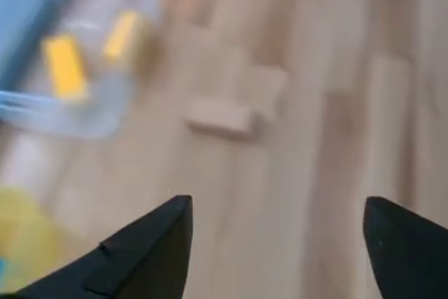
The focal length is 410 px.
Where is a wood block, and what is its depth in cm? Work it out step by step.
Location: (217, 116)
Edge pixels: (188, 109), (256, 125)
Size in the image = √((256 − 188)² + (125 − 109)²) = 70 px
Real size ≈ 6.6 cm
Depth = focal length × real size / size in the image = 410 × 6.6 / 70 = 38.7 cm
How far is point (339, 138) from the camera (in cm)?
37.0
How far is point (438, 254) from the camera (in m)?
0.07
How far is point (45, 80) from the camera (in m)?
0.43
